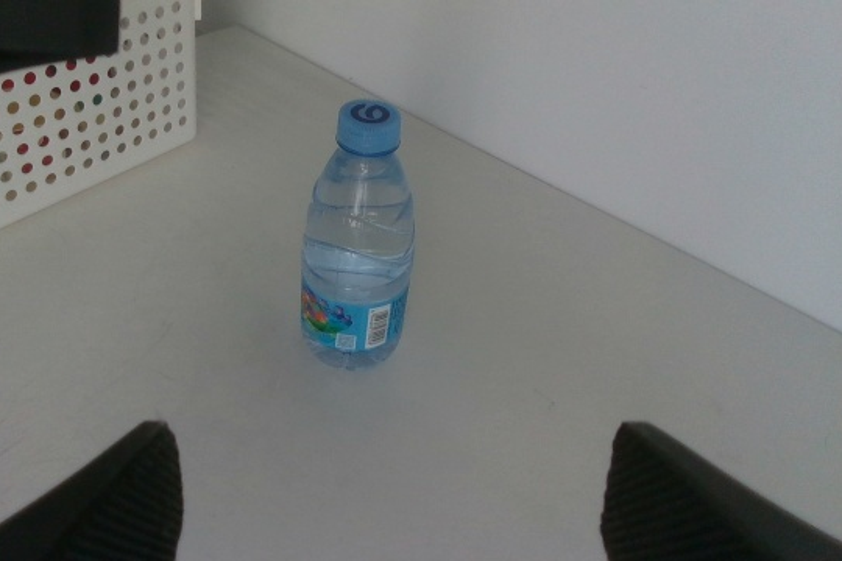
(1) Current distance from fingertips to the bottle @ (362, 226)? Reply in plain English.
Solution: I estimate 25.4 cm.
